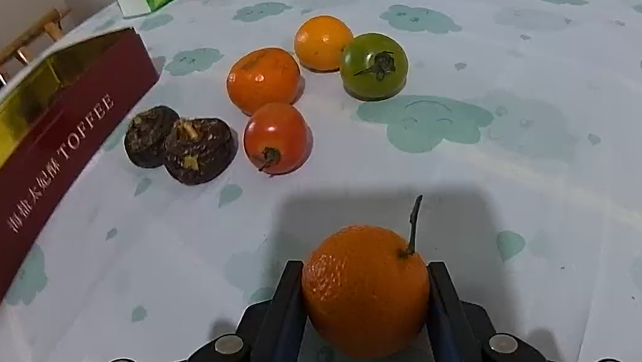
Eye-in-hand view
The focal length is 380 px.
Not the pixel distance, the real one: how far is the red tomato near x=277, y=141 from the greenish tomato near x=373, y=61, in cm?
6.5 centimeters
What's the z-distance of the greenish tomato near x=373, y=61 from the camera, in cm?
18.4 centimeters
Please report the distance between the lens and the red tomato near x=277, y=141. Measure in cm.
16.0 centimeters
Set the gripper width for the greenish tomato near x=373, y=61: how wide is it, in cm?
3.5 centimeters
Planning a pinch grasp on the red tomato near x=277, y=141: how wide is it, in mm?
30 millimeters
